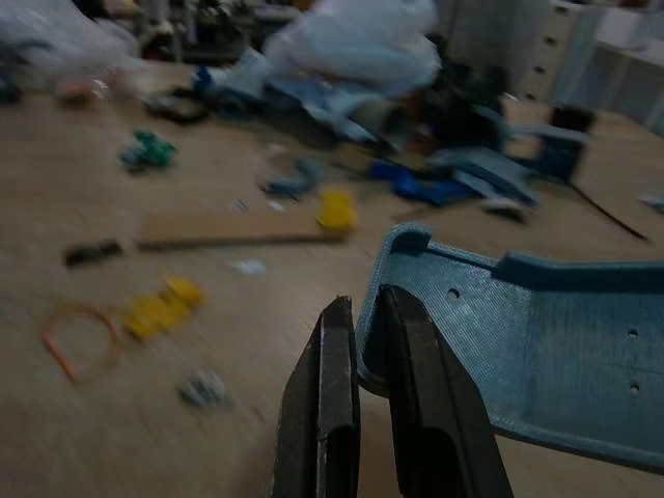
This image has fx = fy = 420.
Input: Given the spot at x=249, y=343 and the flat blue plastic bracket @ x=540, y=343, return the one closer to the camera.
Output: The flat blue plastic bracket @ x=540, y=343
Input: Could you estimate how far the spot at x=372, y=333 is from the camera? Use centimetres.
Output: 10.2 cm
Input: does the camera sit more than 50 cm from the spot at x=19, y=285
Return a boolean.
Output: False
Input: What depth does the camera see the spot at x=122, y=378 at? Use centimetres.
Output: 18.2 cm
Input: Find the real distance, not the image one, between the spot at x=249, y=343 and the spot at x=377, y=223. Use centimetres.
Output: 14.7 cm
